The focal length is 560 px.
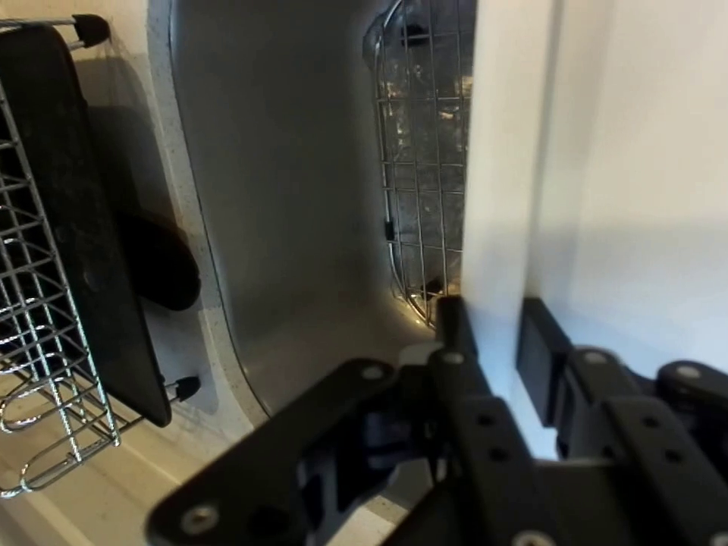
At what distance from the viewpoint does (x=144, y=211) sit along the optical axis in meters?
0.480

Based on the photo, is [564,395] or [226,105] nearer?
[564,395]

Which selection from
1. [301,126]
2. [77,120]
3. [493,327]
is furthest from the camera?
[301,126]

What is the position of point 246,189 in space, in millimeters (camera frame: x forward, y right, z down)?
(489, -102, -73)

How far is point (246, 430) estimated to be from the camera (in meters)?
0.506

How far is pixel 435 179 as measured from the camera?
0.559 metres

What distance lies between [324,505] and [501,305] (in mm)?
81

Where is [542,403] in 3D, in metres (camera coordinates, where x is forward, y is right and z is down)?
(0.143, 0.047, 0.034)

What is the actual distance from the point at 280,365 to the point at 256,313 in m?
0.056

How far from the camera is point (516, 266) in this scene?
0.154 m

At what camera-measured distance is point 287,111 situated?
0.503 m

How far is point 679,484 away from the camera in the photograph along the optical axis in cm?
7.8

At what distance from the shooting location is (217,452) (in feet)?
1.845

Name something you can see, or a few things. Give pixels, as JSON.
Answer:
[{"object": "wire grid", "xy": [425, 174]}]

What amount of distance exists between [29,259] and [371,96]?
0.339m

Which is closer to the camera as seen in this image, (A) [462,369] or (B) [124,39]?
(A) [462,369]

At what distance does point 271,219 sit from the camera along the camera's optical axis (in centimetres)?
51.5

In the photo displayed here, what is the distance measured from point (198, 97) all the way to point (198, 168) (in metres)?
0.055
